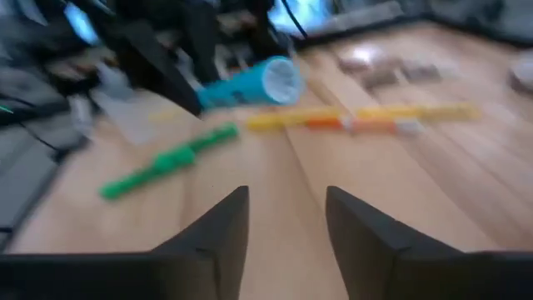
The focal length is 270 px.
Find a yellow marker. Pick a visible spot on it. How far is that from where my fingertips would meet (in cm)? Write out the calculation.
Where the fingertips would meet: at (290, 197), depth ≈ 10.9 cm
Yellow marker: at (275, 120), depth ≈ 38.0 cm
Ahead = object depth − fingertip depth = 38.0 − 10.9 = 27.1 cm
Right of the fingertips ≈ 0.5 cm
Down from the fingertips ≈ -6.2 cm
Distance = √(ahead² + right² + down²) = √(27.1² + 0.5² + (-6.2)²) = 27.8 cm
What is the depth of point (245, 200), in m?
0.091
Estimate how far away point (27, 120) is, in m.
0.575
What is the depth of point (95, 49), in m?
0.199
